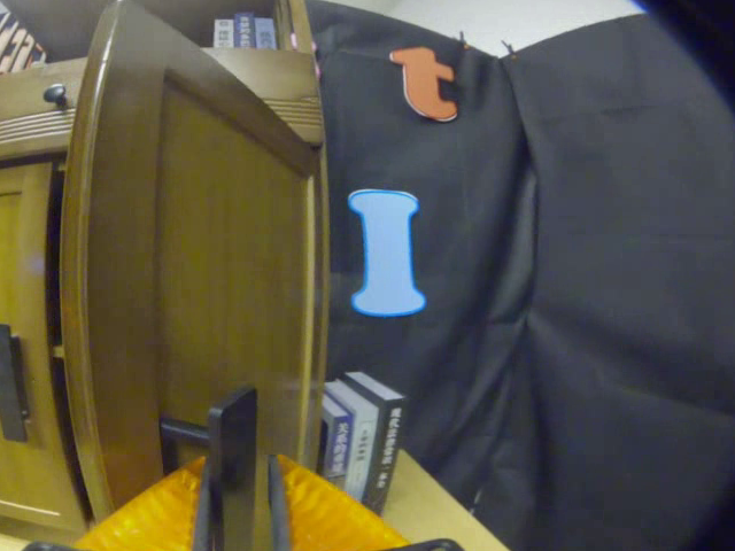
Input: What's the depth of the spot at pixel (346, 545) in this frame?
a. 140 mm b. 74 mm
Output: b
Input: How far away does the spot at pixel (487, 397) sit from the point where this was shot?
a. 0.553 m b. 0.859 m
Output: b
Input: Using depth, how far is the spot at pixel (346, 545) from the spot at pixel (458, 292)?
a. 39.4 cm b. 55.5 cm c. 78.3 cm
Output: c
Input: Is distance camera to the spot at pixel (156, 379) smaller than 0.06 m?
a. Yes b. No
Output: b
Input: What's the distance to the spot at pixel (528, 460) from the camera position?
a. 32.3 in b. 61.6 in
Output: a
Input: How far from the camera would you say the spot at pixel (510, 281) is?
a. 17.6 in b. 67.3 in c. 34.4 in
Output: c
